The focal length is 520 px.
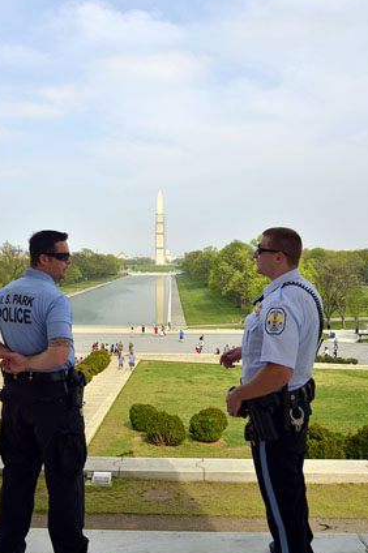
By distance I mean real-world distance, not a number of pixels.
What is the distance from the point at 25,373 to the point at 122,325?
39.0 metres

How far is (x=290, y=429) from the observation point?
2324 millimetres

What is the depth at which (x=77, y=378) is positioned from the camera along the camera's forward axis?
2.52m

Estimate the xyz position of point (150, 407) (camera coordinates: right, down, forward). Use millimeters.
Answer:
(-800, 3065, 12450)

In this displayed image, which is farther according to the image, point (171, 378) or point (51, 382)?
point (171, 378)

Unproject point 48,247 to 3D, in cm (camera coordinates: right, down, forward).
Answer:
(-67, -15, 254)

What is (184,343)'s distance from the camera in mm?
31612

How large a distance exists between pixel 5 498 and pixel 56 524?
305 millimetres

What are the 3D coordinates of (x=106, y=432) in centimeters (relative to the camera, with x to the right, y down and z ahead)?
(-186, 368, 1253)

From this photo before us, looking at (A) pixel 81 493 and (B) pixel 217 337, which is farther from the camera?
(B) pixel 217 337

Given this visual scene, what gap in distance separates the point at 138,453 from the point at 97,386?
8.17m

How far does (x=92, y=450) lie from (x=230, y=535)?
8.58 meters

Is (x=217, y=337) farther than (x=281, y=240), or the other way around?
(x=217, y=337)

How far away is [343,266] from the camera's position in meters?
46.6

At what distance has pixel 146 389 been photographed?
18.3 m

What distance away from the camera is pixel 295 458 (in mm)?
2354

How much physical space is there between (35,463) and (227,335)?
33038 millimetres

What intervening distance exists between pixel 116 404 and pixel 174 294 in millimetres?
61975

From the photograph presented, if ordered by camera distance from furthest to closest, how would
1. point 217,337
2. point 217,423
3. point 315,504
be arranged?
1. point 217,337
2. point 217,423
3. point 315,504

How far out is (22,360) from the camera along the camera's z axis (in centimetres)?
235

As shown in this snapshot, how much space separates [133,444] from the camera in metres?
11.4

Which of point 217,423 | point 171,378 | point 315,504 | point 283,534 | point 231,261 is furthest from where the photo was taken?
point 231,261

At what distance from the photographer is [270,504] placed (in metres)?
2.41
